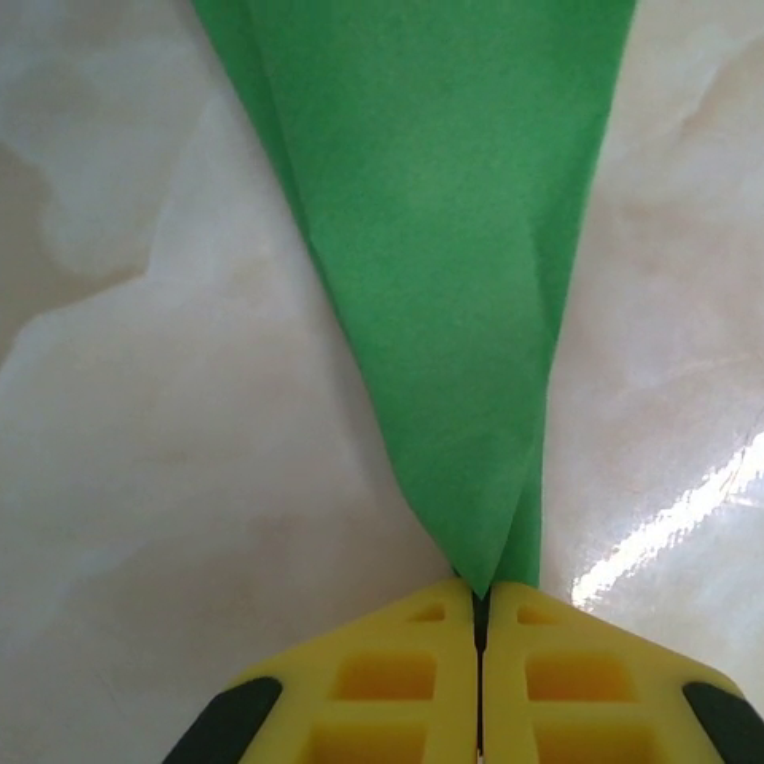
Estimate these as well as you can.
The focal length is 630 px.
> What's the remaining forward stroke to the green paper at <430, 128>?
Roughly 2.9 centimetres
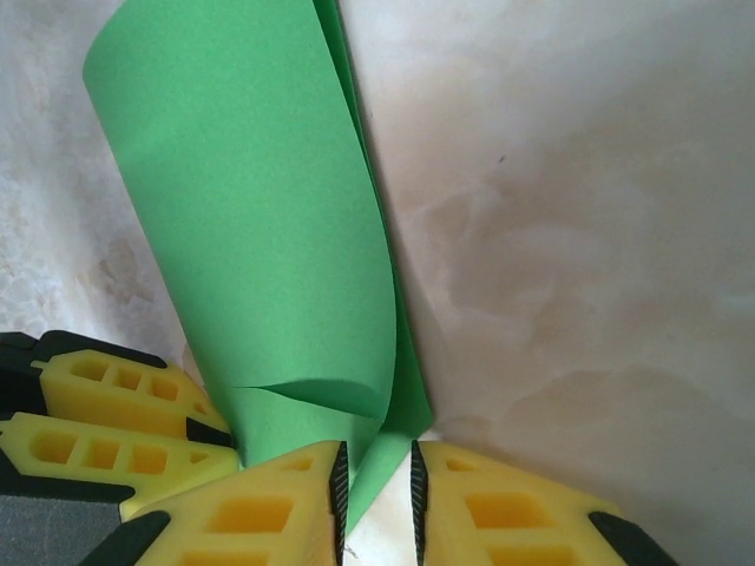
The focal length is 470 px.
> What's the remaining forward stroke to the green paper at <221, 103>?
Roughly 4.9 centimetres
